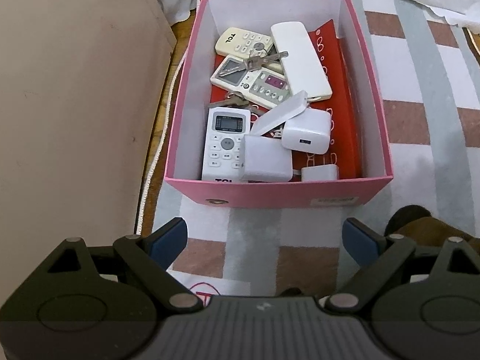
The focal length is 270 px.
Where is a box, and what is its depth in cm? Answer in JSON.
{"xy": [257, 6], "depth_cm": 36.2}
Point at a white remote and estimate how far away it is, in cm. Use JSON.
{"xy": [302, 66], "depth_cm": 34.5}
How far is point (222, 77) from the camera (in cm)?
37.0
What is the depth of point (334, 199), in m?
0.277
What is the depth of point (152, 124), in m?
0.387
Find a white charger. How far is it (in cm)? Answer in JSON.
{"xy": [306, 132], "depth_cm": 29.2}
